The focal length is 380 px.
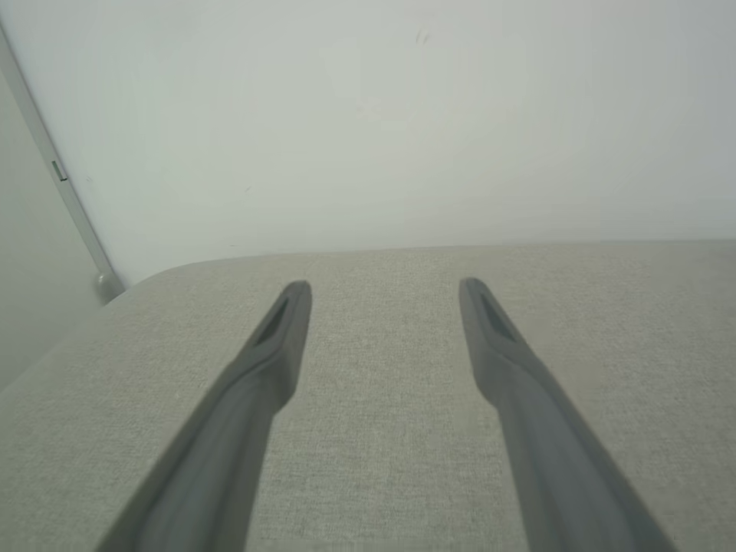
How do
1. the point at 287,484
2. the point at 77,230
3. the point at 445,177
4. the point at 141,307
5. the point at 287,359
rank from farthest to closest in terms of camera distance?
the point at 77,230, the point at 445,177, the point at 141,307, the point at 287,484, the point at 287,359

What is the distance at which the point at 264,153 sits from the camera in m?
0.648

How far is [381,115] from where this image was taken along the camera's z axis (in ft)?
1.916

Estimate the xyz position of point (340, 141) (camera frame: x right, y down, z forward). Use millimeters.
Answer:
(-45, -222, 615)

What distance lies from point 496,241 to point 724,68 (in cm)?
41.8

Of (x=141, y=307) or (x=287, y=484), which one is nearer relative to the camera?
(x=287, y=484)

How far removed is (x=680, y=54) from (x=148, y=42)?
31.31 inches

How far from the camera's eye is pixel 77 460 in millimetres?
264

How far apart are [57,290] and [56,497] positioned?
2.003ft

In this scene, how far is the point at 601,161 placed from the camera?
1.837 ft

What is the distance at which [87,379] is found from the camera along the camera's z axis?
0.339 meters

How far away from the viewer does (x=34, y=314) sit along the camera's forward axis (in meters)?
0.673

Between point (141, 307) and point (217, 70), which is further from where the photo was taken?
point (217, 70)

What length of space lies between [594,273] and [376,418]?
27.8 centimetres

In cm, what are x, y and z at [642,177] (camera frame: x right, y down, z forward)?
(44.9, -16.1, 56.1)

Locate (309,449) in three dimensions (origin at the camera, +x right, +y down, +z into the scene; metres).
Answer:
(-0.036, 0.109, 0.241)

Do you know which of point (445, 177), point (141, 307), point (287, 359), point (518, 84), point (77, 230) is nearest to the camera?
point (287, 359)

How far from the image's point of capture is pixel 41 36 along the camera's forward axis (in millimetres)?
601

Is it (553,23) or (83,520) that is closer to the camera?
(83,520)

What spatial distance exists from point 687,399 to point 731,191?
554mm

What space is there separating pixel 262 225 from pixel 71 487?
52.5cm

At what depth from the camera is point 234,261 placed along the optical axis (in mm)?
529

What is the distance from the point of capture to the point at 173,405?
292mm
